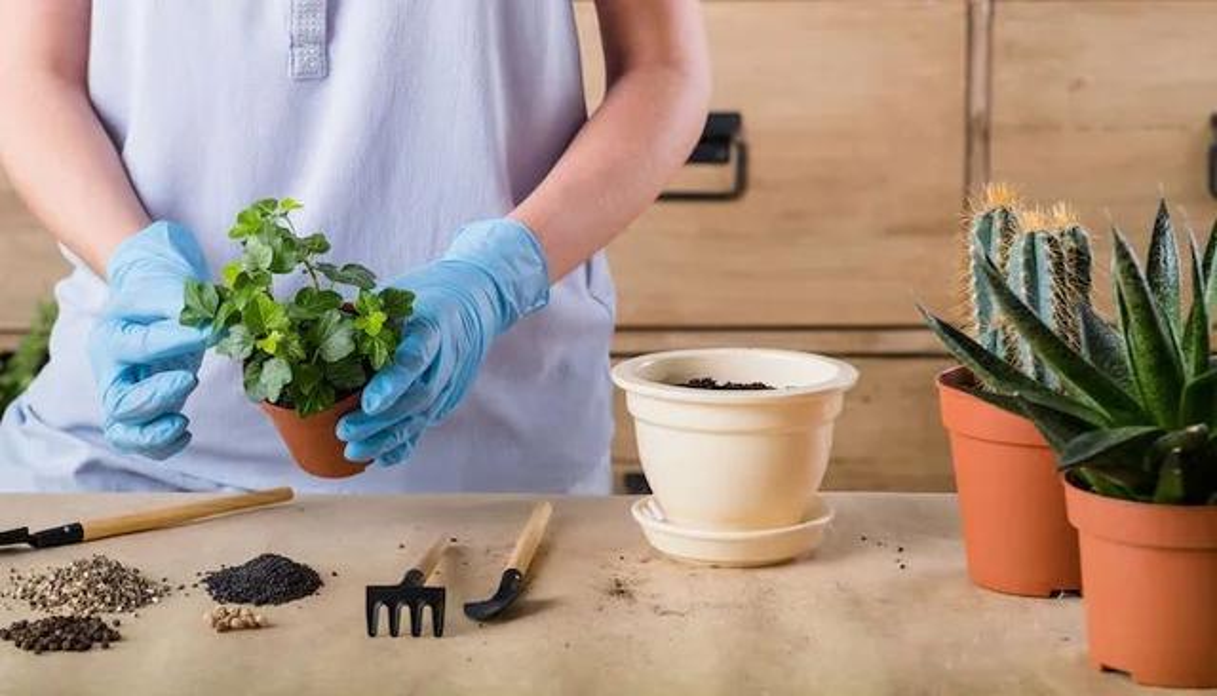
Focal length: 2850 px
Operator: Depth to the blue latex glove at (447, 335), please. Give it in metres.
Robot: 1.83 metres
Operator: What's the biggest dimension of the small potted plant at (999, 432) in metres?
Robot: 0.23 metres
Operator: Estimate the true distance between the white ceramic flower pot at (734, 432) and the pile of granular fertilizer at (263, 582). Give it in metres.
Robot: 0.30 metres
Operator: Next: overall length of the pile of granular fertilizer at (263, 582). Give it in metres.
Robot: 0.07 metres
Operator: Depth of the small potted plant at (999, 432) from the viewer in metres?
Robot: 1.66 metres
